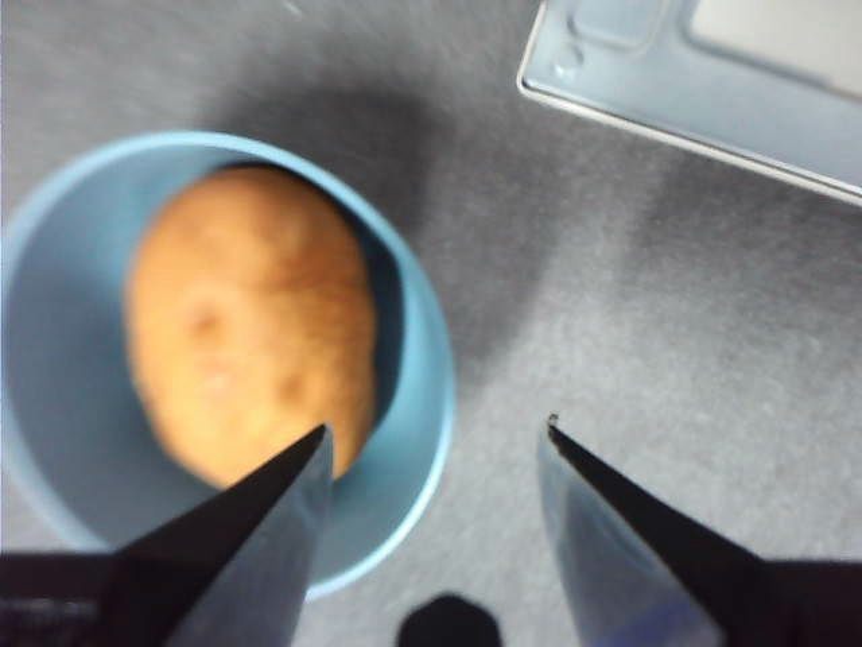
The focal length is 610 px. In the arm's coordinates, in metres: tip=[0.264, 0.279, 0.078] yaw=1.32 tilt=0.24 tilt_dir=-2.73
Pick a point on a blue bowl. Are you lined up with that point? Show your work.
Blue bowl: pixel (85, 457)
Where the gripper would land: (451, 410)
Gap right in the image ~ -0.103 m
Gap up in the image ~ -0.020 m
Image right, in the arm's axes = (cos(yaw), sin(yaw)) = (cos(1.32), sin(1.32)) = (0.248, 0.969)
Image up, in the arm's axes = (-sin(yaw), cos(yaw)) = (-0.969, 0.248)
Move = gap right * image right + gap up * image up = -0.103 * (0.248, 0.969) + (-0.020) * (-0.969, 0.248) = (-0.006, -0.105) m
New position = tip + move = (0.264, 0.279) + (-0.006, -0.105) = (0.258, 0.174) m
Distance to move = sqrt((-0.006)**2 + (-0.105)**2) = 0.105 m
Lined up (within 0.02 m)? 0.105 >= 0.02, so no
